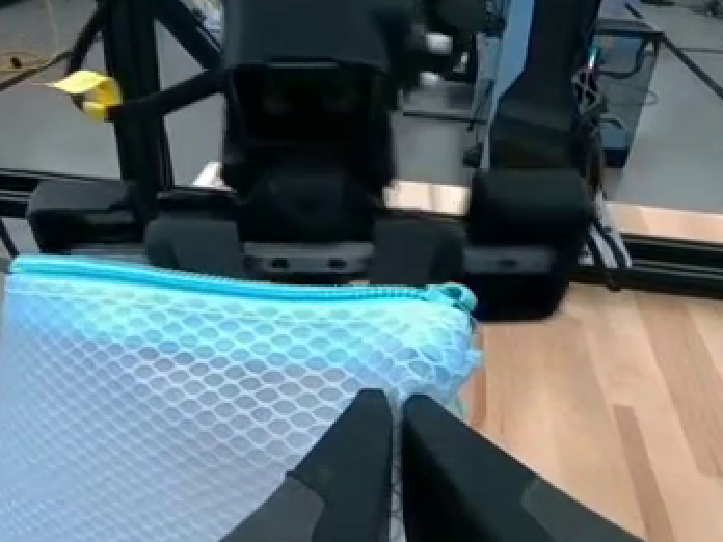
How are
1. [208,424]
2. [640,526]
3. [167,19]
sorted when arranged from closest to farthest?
[208,424] → [640,526] → [167,19]

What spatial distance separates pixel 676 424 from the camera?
0.455 m

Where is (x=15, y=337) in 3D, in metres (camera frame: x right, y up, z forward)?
(-0.070, -0.013, 0.132)

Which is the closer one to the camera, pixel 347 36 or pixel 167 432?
pixel 167 432

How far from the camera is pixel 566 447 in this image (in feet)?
1.415

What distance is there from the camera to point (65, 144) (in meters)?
2.339

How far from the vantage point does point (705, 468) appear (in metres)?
0.421

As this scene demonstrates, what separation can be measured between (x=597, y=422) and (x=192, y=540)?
384mm

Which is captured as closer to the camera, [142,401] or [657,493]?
[142,401]

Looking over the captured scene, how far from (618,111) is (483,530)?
292.0 cm

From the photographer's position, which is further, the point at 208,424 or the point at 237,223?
the point at 237,223

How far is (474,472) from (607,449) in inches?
15.62

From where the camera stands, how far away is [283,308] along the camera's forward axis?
0.118 meters

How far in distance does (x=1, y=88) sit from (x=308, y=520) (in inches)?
125.43

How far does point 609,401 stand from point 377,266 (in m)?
0.330

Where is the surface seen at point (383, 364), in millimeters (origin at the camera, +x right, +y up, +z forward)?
(3, -15, 110)

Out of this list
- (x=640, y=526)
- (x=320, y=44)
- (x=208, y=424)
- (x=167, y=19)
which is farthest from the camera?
(x=167, y=19)

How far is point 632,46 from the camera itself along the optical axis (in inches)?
102.11

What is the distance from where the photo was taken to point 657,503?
0.395 metres

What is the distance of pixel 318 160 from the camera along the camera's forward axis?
217mm

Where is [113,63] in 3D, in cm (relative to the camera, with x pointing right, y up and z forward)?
(-19.9, 16.5, 53.7)

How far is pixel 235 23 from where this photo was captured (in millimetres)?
194
